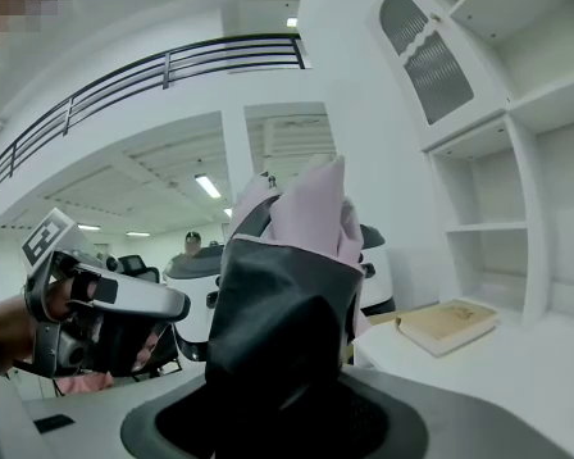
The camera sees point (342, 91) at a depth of 1.51m.
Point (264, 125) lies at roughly 2.37m from the camera.
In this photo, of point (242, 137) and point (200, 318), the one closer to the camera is point (200, 318).
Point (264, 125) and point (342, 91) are 1.15m apart.
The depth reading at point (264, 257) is 0.08m.
